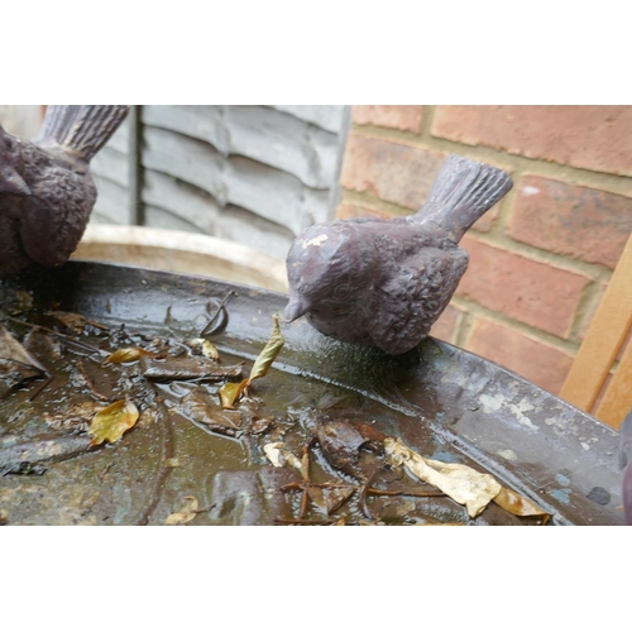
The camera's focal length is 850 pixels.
Query: depth from camera for the dried leaf located at <446, 477>
No need to be exact. Write numbers in words.
Result: Three hundred thirty-eight millimetres
